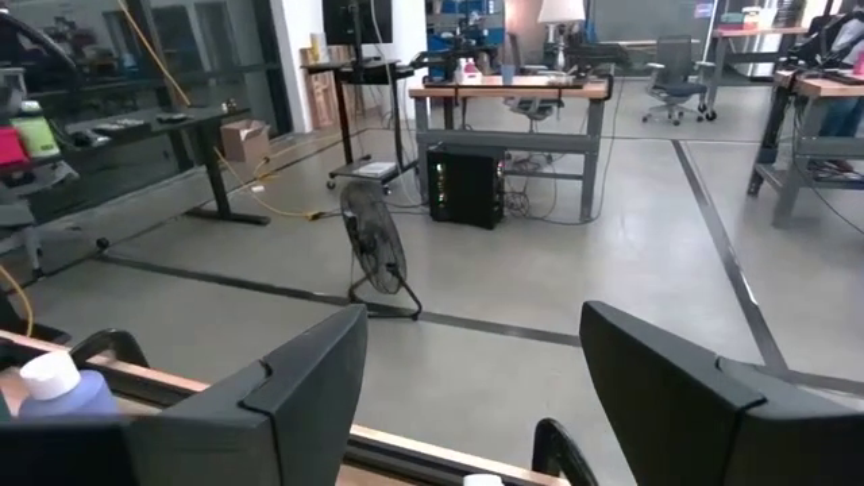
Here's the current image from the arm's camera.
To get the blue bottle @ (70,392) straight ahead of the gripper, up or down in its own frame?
down
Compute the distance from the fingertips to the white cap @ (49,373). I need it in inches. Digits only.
13.8
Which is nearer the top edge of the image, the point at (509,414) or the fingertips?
the fingertips
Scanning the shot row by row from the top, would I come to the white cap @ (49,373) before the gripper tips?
no
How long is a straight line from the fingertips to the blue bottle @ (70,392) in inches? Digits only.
13.8
